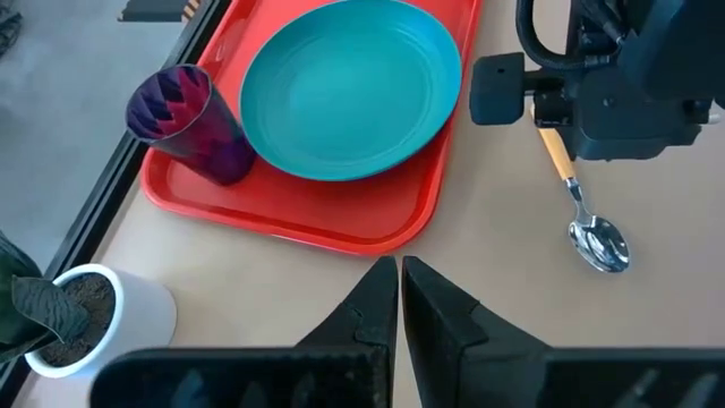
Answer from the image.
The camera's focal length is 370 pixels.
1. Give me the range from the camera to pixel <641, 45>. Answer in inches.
6.3
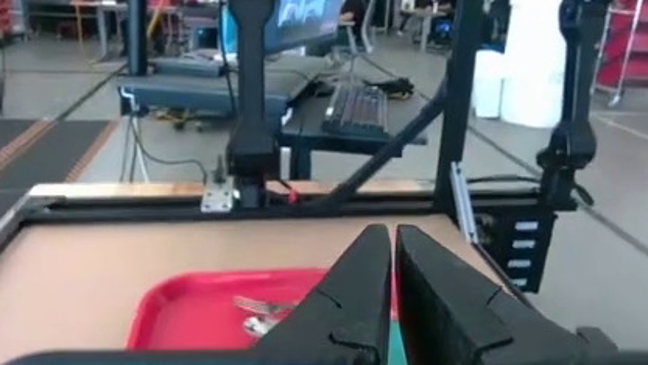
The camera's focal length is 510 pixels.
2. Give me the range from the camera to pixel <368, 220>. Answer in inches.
36.4
